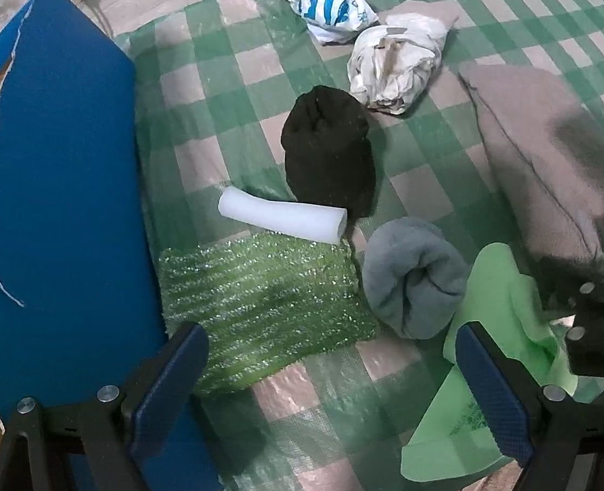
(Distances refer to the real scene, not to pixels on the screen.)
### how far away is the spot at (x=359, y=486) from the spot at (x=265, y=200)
about 167 mm

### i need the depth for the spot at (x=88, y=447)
about 52 mm

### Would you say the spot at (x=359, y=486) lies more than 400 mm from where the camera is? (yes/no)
no

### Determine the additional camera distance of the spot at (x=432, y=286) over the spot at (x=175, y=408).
about 62 mm

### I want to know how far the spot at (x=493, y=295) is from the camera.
about 162 mm

